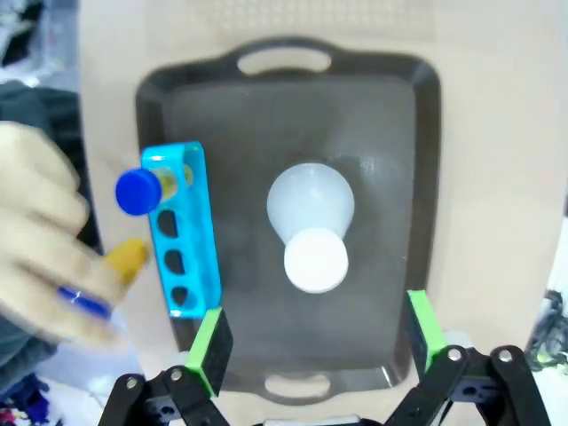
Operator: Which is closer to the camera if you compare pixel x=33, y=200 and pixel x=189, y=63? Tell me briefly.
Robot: Pixel x=33, y=200 sits closer.
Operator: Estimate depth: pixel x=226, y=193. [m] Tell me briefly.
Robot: I'd estimate 0.321 m.
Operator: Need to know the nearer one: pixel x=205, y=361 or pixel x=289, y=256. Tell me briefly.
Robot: Pixel x=205, y=361 is nearer the lens.
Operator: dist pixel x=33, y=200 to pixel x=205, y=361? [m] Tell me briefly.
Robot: Straight line: 0.105 m.
